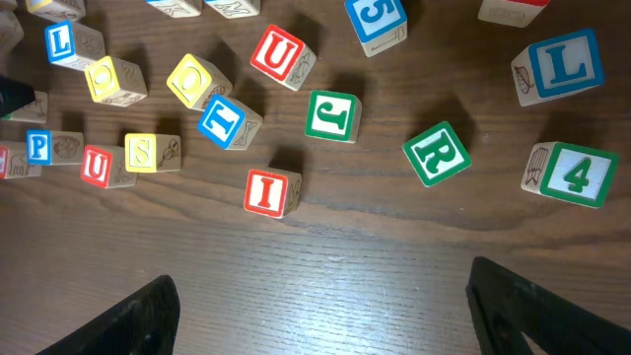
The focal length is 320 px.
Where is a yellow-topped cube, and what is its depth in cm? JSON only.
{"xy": [198, 82], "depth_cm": 23.0}
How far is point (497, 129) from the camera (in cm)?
20.5
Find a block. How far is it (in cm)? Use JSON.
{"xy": [283, 58], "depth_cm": 21.1}
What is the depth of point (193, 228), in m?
0.28
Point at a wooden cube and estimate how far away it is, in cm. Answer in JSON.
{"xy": [272, 188], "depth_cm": 21.9}
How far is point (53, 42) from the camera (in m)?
0.27
